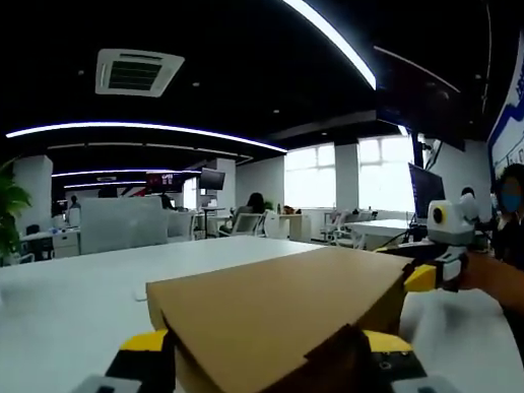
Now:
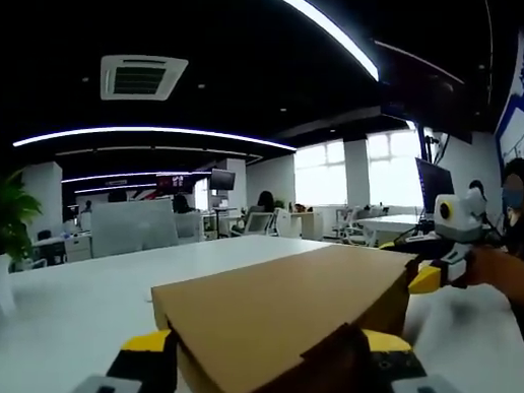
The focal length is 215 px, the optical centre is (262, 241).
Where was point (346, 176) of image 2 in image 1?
[336, 179]
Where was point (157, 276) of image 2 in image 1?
[147, 275]
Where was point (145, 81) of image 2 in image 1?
[140, 77]
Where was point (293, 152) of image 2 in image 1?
[284, 154]
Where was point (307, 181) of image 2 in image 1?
[296, 183]
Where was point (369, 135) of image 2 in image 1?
[360, 140]
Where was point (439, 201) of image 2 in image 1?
[432, 206]
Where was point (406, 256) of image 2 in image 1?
[403, 259]
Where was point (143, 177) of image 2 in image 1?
[133, 174]
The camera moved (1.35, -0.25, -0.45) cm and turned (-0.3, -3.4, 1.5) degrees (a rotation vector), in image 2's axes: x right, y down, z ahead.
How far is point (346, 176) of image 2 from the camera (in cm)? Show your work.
Same point in image 1: (336, 179)
Lens distortion: too large to triangulate
Depth by eye ≈ 478.9 cm
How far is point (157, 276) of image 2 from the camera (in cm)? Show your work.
Same point in image 1: (147, 275)
Lens distortion: too large to triangulate
Depth by eye ≈ 51.7 cm
